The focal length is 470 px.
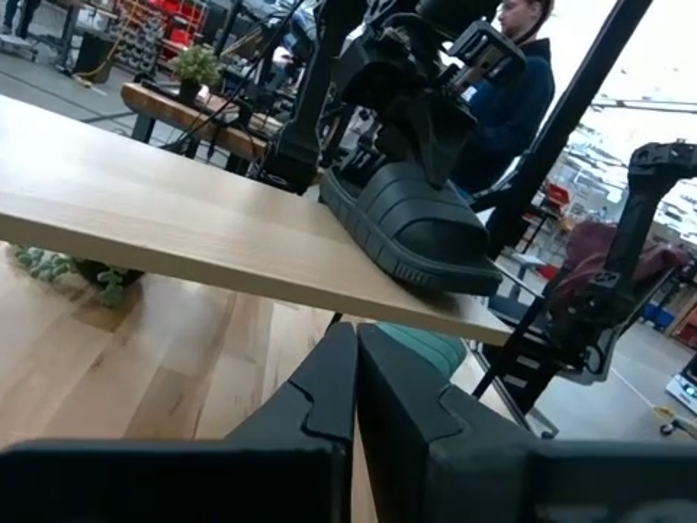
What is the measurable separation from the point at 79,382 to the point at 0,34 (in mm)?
4155

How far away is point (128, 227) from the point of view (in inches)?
8.52

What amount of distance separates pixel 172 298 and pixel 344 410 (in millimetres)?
430

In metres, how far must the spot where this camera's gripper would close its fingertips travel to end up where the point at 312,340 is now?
0.418

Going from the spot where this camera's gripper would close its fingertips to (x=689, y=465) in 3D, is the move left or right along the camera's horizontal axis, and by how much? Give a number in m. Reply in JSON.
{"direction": "right", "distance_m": 0.022}

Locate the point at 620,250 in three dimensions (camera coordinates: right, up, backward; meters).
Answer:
(0.471, 0.019, -0.841)

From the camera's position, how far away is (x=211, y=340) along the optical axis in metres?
0.426

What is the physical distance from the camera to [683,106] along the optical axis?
10.631 ft

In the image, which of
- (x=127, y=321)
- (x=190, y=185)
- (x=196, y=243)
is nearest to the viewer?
(x=196, y=243)

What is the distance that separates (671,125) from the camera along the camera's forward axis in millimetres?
3293

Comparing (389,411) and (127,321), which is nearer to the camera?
(389,411)

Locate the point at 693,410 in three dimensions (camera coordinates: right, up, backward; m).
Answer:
(2.595, -1.125, -3.669)

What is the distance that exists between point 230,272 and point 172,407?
0.509ft

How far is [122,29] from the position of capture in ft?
11.225

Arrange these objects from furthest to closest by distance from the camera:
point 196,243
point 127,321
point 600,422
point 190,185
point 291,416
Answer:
point 600,422 > point 127,321 > point 190,185 > point 196,243 > point 291,416

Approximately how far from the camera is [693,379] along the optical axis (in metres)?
3.715

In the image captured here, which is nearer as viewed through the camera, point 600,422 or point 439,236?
point 439,236

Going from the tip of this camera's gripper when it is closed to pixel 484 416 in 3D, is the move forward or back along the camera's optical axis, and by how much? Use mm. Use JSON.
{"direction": "back", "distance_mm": 45}

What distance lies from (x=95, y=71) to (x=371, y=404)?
4.256 meters

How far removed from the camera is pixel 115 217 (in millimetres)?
218

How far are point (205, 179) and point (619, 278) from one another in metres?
0.775

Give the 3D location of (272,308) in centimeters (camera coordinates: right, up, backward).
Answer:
(-8.9, -5.5, -54.1)

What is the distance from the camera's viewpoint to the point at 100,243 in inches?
7.91

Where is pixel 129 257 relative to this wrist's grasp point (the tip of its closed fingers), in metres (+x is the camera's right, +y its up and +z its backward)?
(-0.104, 0.022, -0.101)

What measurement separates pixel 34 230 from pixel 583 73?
733 millimetres

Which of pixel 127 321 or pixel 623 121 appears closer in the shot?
pixel 127 321

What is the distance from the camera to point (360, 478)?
36.0 cm
